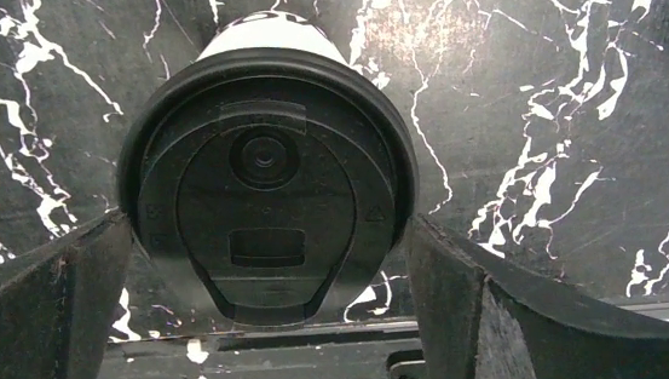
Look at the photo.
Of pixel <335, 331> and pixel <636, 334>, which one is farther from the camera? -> Pixel <335, 331>
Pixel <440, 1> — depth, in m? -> Around 0.236 meters
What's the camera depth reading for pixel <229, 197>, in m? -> Around 0.138 meters
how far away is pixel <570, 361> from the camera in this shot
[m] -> Around 0.067 meters
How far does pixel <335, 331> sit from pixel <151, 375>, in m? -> Around 0.132 meters
